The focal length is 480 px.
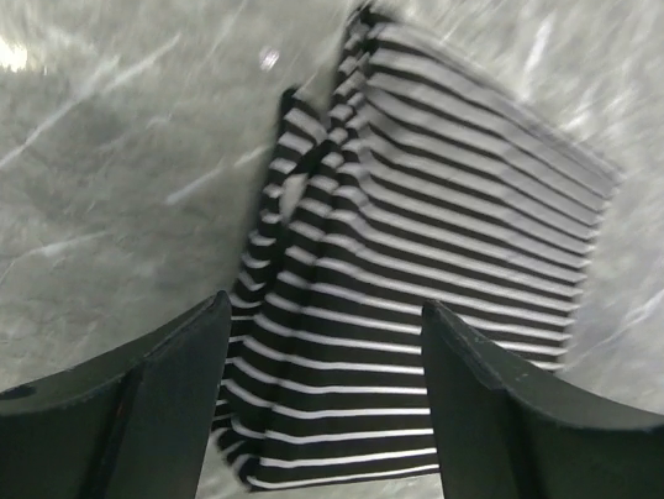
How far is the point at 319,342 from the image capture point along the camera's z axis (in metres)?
0.206

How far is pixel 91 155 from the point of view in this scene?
6.39 inches

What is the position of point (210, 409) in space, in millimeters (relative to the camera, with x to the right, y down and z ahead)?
(-33, 43, 131)

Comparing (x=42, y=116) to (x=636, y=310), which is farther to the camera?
(x=636, y=310)

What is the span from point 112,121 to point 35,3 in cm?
3.9

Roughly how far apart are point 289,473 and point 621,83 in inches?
12.43

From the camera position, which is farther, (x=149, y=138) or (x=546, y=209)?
(x=546, y=209)

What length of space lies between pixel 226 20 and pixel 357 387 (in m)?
0.160

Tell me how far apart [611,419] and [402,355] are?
0.565ft

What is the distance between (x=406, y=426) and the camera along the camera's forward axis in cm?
23.9

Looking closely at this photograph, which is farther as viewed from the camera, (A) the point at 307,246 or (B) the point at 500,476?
(A) the point at 307,246

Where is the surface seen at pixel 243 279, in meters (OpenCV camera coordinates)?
(-0.036, 0.012, 0.199)

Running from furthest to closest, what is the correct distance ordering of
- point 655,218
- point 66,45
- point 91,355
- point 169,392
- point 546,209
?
point 655,218, point 546,209, point 91,355, point 66,45, point 169,392

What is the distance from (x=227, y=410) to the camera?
0.196 meters

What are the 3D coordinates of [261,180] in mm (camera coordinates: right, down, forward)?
(-29, -28, 197)

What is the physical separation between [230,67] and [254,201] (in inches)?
2.04

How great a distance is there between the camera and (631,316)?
406mm

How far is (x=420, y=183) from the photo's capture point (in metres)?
0.236

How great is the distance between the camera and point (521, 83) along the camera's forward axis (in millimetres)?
264

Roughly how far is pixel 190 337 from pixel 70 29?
0.108 metres

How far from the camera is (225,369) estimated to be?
0.195 metres

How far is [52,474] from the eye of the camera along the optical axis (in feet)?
0.204

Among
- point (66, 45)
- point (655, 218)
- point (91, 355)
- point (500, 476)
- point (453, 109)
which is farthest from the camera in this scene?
point (655, 218)
